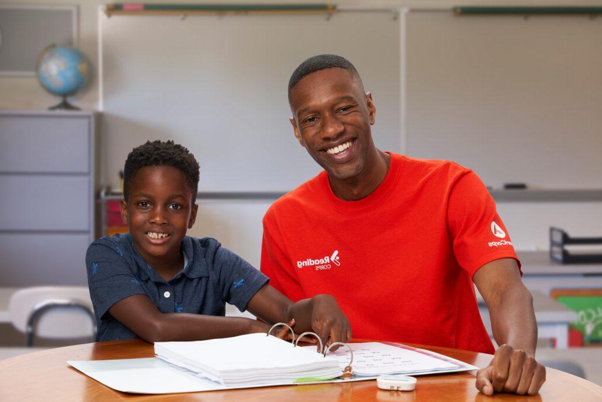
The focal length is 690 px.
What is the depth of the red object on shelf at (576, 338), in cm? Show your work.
Edges: (574, 328), (574, 347)
Physical span: about 12.1 cm
Apparent span = 347 - 328 = 19 px
Distance = focal length * physical span / apparent span = 690 * 12.1 / 19 = 439.4 cm
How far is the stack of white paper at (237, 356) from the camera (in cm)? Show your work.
Edges: (175, 366), (335, 355)
Physical span: about 26.2 cm
Apparent span = sqrt((335 - 175)^2 + (366 - 355)^2) = 160 px
Distance = focal length * physical span / apparent span = 690 * 26.2 / 160 = 113.0 cm
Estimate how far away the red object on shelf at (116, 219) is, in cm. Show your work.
Edges: (105, 222), (124, 222)
Physical span: about 13.5 cm
Apparent span = 124 - 105 = 19 px
Distance = focal length * physical span / apparent span = 690 * 13.5 / 19 = 490.3 cm
